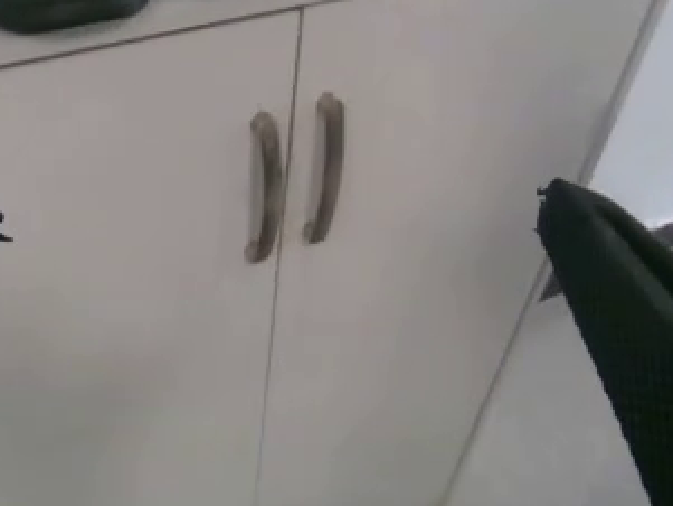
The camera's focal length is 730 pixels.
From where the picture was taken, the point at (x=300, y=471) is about 53 centimeters away.
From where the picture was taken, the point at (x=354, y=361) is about 47 centimeters away.
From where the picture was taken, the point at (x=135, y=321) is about 34 centimeters away.
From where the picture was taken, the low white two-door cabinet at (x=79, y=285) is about 30 centimeters away.
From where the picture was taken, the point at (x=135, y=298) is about 33 centimeters away.
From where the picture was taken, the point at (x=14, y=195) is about 26 centimeters away.
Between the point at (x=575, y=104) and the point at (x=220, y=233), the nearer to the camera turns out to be the point at (x=220, y=233).
